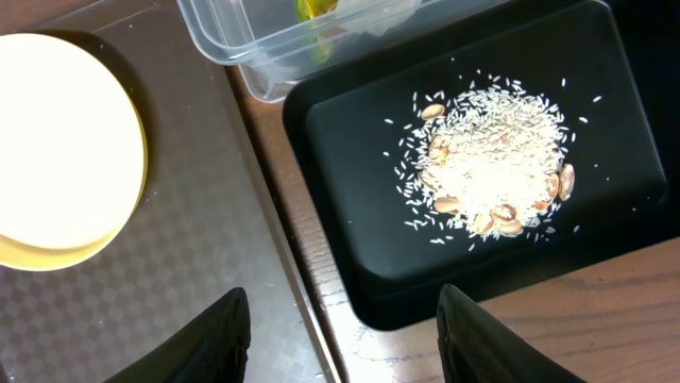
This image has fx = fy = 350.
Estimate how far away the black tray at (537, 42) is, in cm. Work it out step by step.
Physical span: about 26.1 cm
Edge pixels: (322, 220), (639, 101)
Span in the image = sqrt((639 - 322)^2 + (220 - 101)^2) = 339 px
Depth = focal length * physical span / span in the image = 350 * 26.1 / 339 = 26.9 cm
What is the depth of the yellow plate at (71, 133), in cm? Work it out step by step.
Physical span: about 17.5 cm
Edge pixels: (73, 45), (73, 264)
Span in the image = 264 - 45 = 219 px
Depth = focal length * physical span / span in the image = 350 * 17.5 / 219 = 28.0 cm
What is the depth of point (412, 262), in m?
0.280
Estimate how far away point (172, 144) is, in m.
0.284
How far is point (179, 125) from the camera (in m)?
0.282
